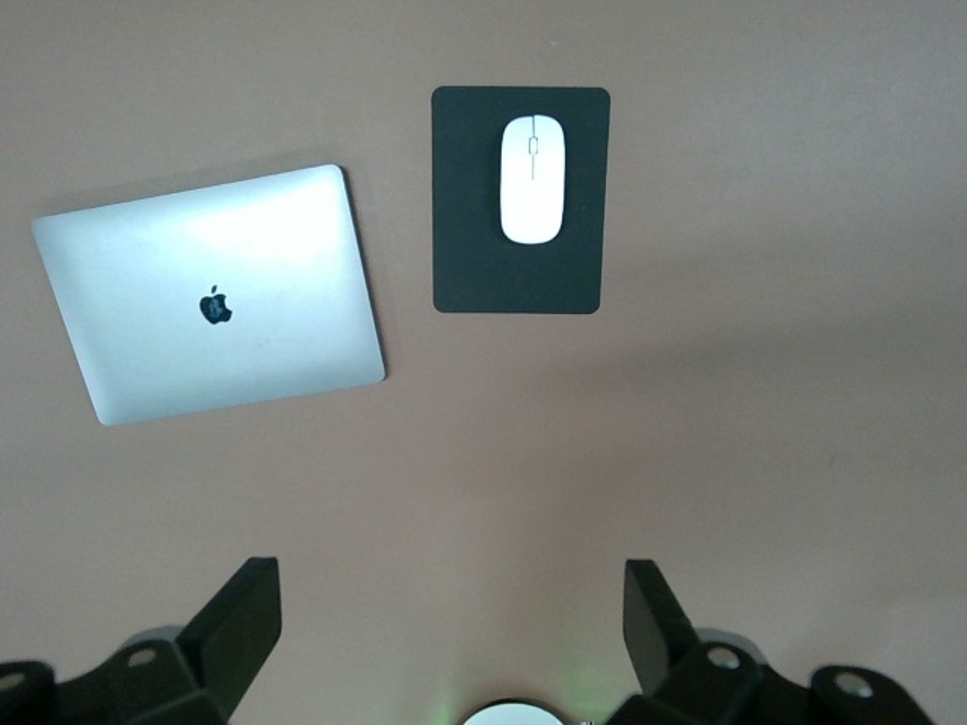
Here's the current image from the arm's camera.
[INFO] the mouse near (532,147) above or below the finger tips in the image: above
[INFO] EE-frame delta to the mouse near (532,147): 0.05 meters right, 0.23 meters up, 0.38 meters forward
